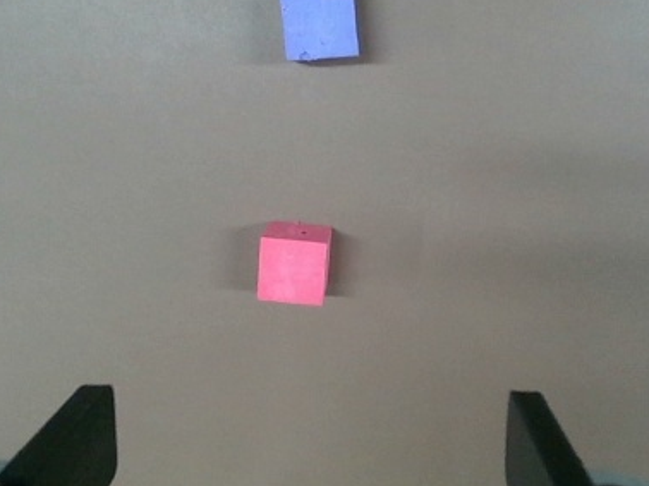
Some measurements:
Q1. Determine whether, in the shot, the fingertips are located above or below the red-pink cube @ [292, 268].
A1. below

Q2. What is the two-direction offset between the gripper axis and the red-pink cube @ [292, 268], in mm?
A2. left: 45, down: 57

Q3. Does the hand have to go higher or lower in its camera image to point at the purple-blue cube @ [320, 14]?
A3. up

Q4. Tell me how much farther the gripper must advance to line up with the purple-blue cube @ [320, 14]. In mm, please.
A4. 406

